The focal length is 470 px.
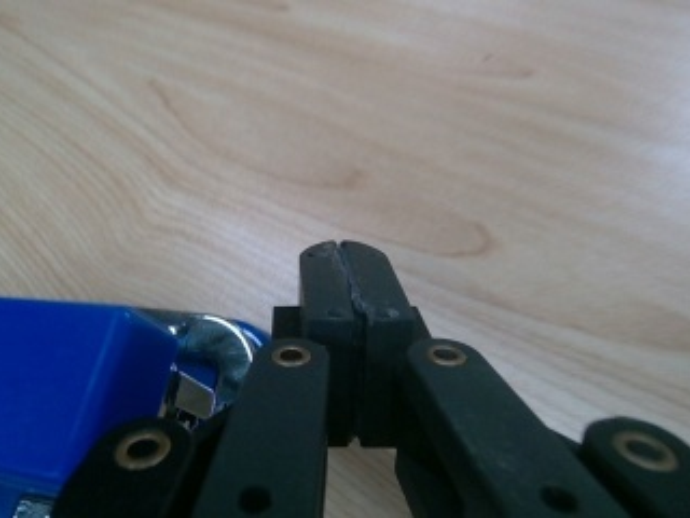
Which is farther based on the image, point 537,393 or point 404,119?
point 404,119

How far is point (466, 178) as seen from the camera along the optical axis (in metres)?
0.14

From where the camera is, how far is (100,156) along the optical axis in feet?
0.52

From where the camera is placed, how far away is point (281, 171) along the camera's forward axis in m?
0.14

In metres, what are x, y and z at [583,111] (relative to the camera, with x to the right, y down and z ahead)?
(0.069, -0.043, 0.142)

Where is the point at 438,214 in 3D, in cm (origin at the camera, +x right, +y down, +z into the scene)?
(2.5, -1.2, 13.1)

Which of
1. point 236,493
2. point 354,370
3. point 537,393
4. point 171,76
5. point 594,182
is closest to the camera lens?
point 236,493

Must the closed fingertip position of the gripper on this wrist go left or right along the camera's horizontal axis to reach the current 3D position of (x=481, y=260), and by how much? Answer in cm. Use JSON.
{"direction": "right", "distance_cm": 3.6}

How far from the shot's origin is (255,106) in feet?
0.53

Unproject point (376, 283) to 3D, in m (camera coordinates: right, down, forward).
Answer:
(0.005, 0.005, 0.086)

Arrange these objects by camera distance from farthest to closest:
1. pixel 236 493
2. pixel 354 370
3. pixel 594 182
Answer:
pixel 594 182
pixel 354 370
pixel 236 493

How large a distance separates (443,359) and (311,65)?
130mm

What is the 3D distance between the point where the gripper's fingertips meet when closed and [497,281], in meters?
0.04

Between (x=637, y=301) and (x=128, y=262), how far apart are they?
13.4cm

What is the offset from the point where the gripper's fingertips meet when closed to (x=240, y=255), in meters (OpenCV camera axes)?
(-0.029, -0.009, 0.020)

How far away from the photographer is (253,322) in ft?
0.38

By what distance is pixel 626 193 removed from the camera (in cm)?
12.7

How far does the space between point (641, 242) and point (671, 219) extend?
1.1 cm

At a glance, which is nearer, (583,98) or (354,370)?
(354,370)

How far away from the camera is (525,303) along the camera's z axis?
11.6 centimetres

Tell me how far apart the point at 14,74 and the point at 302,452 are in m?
0.22

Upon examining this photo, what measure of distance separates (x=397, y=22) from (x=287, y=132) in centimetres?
6.2

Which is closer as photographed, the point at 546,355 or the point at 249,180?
the point at 546,355

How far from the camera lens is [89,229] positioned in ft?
0.47

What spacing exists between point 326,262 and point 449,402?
0.130 ft

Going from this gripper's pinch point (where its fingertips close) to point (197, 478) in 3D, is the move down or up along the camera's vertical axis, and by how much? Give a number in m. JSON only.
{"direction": "down", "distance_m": 0.019}

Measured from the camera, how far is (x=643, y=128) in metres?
0.14
